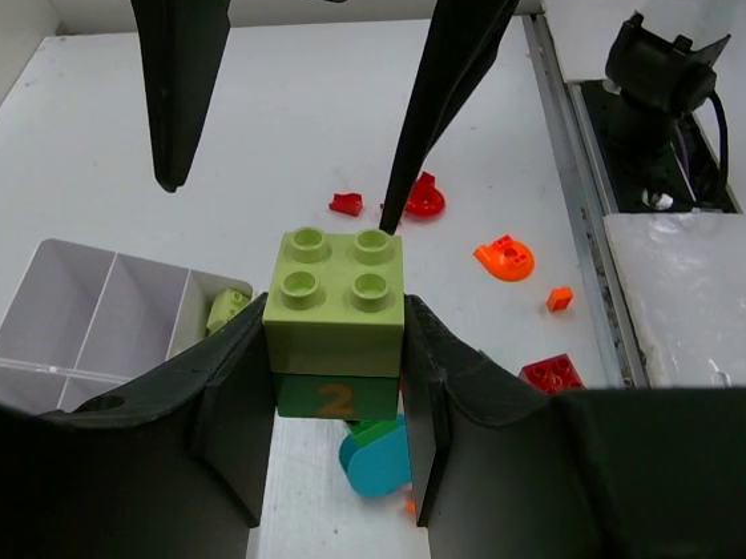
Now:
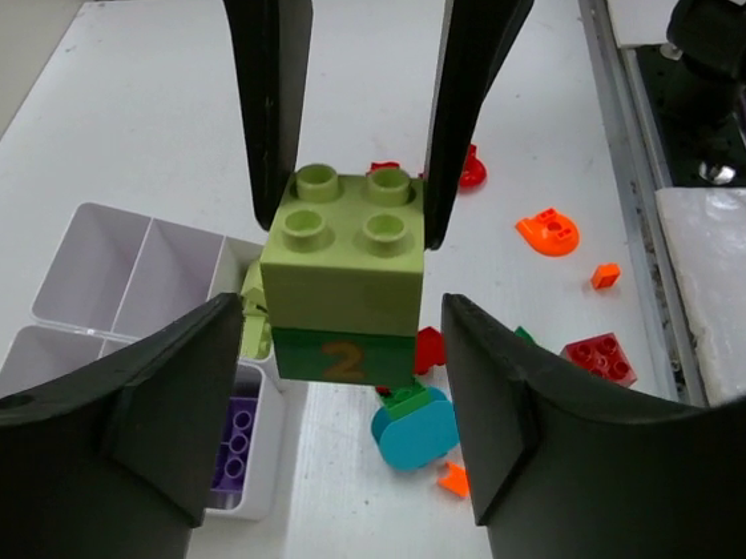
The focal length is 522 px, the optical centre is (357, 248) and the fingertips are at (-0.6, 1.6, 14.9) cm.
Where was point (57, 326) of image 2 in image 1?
[18, 365]
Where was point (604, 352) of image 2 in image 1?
[558, 372]
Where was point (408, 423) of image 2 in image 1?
[375, 449]
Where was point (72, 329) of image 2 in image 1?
[33, 367]
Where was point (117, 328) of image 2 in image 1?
[80, 364]
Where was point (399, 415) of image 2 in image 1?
[366, 442]
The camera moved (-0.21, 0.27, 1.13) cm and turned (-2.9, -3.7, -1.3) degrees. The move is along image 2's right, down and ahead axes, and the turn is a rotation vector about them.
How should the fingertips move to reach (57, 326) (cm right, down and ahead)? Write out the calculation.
In image 1: (18, 365)
Lens distortion: small
With the camera's turn undone = (18, 365) rotated by (2.9, 3.7, 1.3) degrees = (65, 327)
Disparity in x = 65 - 57 = 8 px, too small to triangulate
Depth by eye ≈ 33.2 cm
Right of the camera ≈ -19.3 cm
Down from the camera ≈ 5.0 cm
From the fingertips = (right, down, depth) - fingertips = (-19.3, 5.0, 33.2) - (-0.6, 1.6, 14.9) = (-18.7, 3.4, 18.3) cm
Is that point where the fingertips would close? no
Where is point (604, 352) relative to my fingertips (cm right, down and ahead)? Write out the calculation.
In image 1: (558, 372)
Lens distortion: small, but the parallax is too slight for a reliable depth
Depth by eye ≈ 31.4 cm
Right of the camera = (x - centre x) * depth / focal length = (604 - 357) * 31.4 / 522 = 14.9 cm
Down from the camera = (y - centre y) * depth / focal length = (352 - 248) * 31.4 / 522 = 6.3 cm
From the fingertips = (right, down, depth) - fingertips = (14.9, 6.3, 31.4) - (-0.6, 1.6, 14.9) = (15.5, 4.7, 16.5) cm
Is that point where the fingertips would close? no
